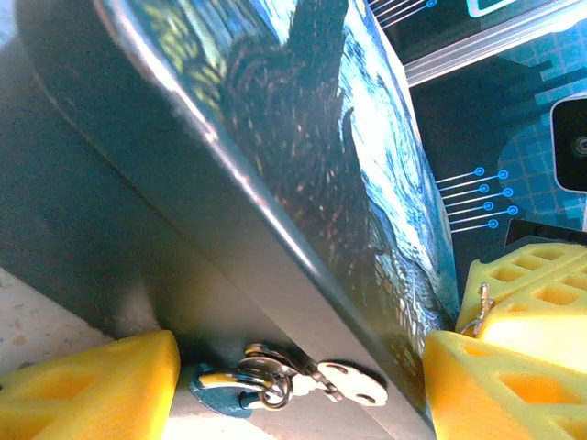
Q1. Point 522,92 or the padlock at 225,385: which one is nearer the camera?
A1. padlock at 225,385

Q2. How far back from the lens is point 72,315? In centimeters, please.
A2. 9.3

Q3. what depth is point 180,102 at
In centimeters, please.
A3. 4.4

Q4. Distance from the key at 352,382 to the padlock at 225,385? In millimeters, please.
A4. 36

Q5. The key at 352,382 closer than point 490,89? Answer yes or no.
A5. yes

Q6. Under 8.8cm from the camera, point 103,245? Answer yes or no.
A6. yes

